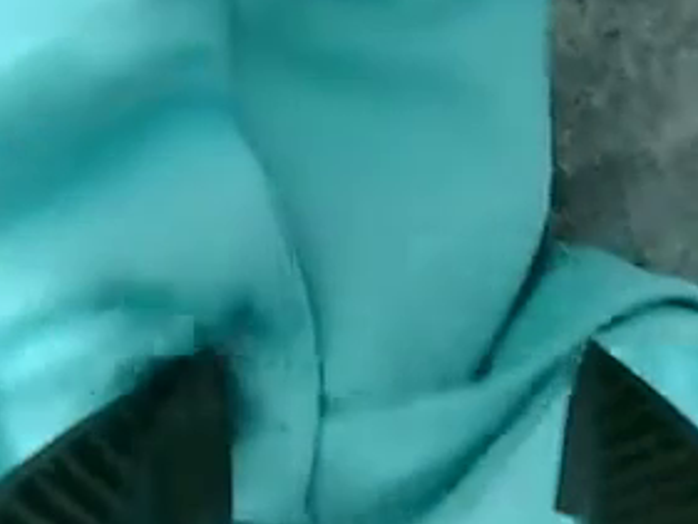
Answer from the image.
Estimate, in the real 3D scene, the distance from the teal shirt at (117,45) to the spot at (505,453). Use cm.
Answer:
My estimate is 6.5 cm.
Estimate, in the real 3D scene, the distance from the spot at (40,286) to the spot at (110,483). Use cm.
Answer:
My estimate is 2.8 cm.
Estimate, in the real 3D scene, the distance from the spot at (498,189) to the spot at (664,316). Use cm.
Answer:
My estimate is 2.5 cm.
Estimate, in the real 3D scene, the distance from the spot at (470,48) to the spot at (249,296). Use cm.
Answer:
My estimate is 4.1 cm.
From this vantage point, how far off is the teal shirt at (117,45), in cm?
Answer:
Depth: 12.3 cm.
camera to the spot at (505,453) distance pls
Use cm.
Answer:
Roughly 13.5 cm from the viewpoint.
